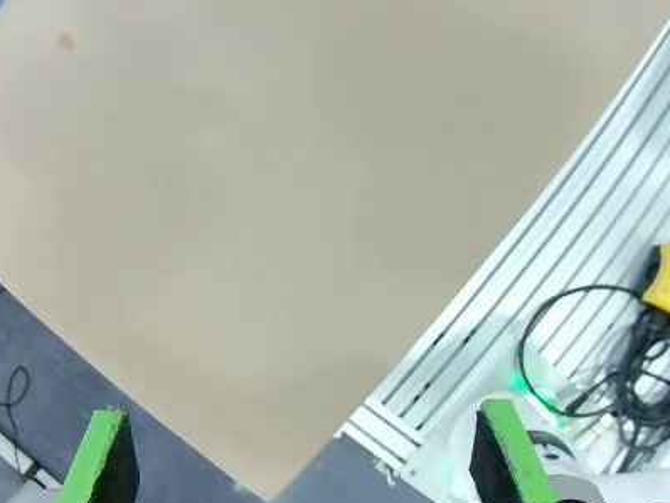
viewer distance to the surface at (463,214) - 61.5 cm
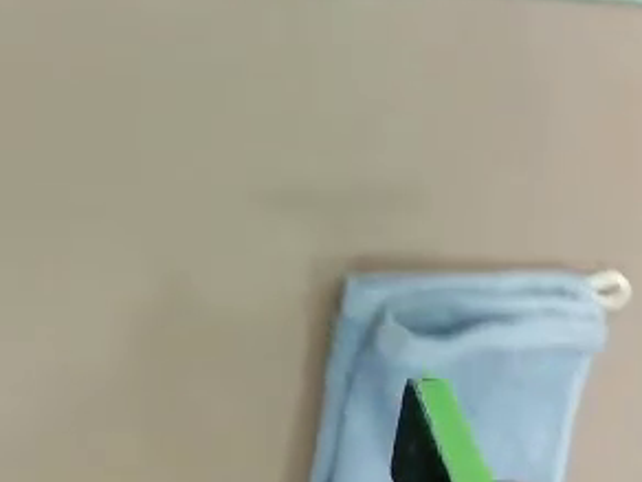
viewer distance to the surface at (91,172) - 36.2 cm
